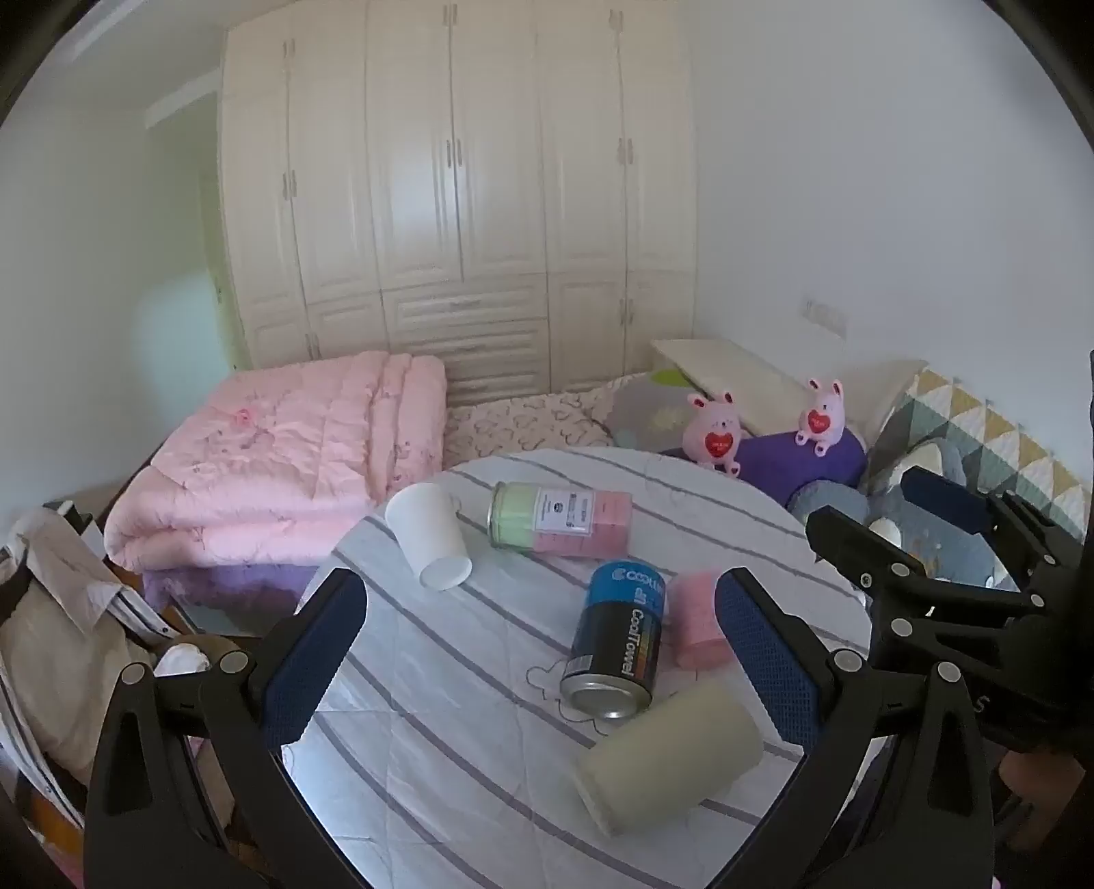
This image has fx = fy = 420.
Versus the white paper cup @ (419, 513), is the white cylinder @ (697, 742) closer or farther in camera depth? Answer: closer
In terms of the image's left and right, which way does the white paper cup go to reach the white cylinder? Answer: right
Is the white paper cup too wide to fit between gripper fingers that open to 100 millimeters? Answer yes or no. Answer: no
